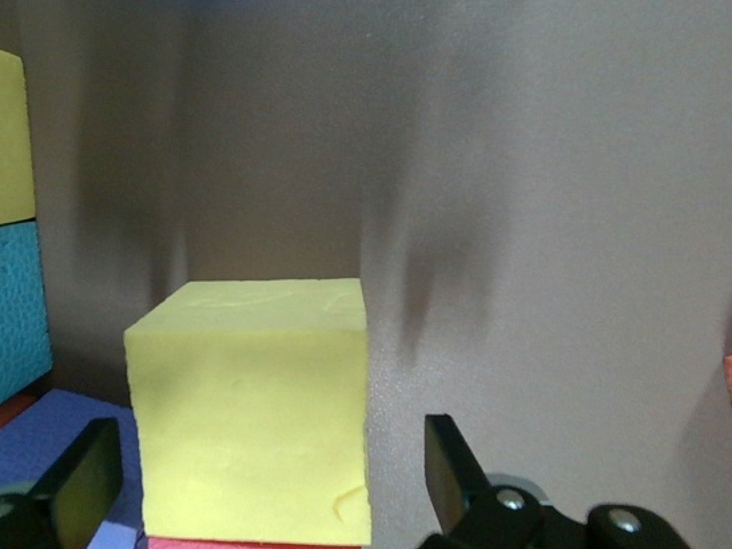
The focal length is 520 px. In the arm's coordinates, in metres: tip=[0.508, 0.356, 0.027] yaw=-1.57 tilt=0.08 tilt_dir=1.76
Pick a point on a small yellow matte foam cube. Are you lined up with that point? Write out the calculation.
Small yellow matte foam cube: at (249, 370)
Going straight down, the gripper lands at: (273, 424)
Error right in the image ~ -0.001 m
Error up in the image ~ 0.030 m
Image right, in the arm's axes = (cos(yaw), sin(yaw)) = (cos(-1.57), sin(-1.57)) = (0.001, -1.000)
Image up, in the arm's axes = (-sin(yaw), cos(yaw)) = (1.000, 0.001)
Move = error right * image right + error up * image up = -0.001 * (0.001, -1.000) + 0.030 * (1.000, 0.001) = (0.030, 0.001) m
Target = tip + move = (0.508, 0.356) + (0.030, 0.001) = (0.538, 0.357) m
Length of the move = sqrt(0.030**2 + 0.001**2) = 0.030 m
Lined up (within 0.02 m)? 0.030 >= 0.02, so no
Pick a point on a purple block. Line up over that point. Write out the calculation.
Purple block: at (24, 448)
Going straight down, the gripper lands at: (273, 424)
Error right in the image ~ -0.075 m
Error up in the image ~ -0.004 m
Image right, in the arm's axes = (cos(yaw), sin(yaw)) = (cos(-1.57), sin(-1.57)) = (0.001, -1.000)
Image up, in the arm's axes = (-sin(yaw), cos(yaw)) = (1.000, 0.001)
Move = error right * image right + error up * image up = -0.075 * (0.001, -1.000) + (-0.004) * (1.000, 0.001) = (-0.004, 0.075) m
Target = tip + move = (0.508, 0.356) + (-0.004, 0.075) = (0.504, 0.431) m
Length of the move = sqrt((-0.004)**2 + 0.075**2) = 0.075 m
Lined up before the move (within 0.02 m)? 0.075 >= 0.02, so no
